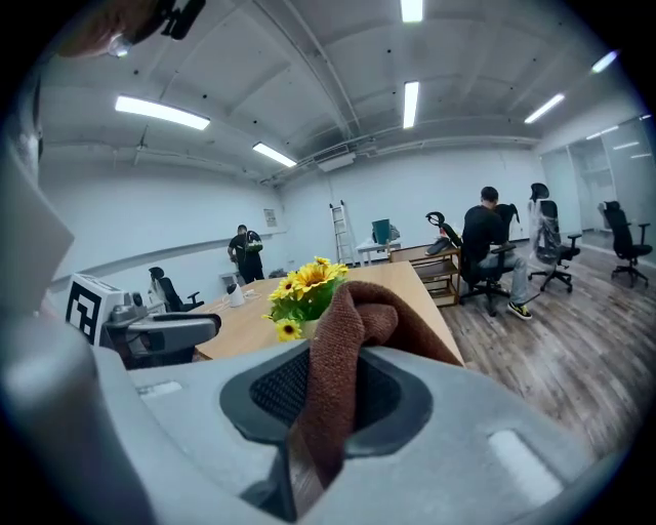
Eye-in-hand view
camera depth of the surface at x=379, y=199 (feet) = 12.7
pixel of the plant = x=305, y=290
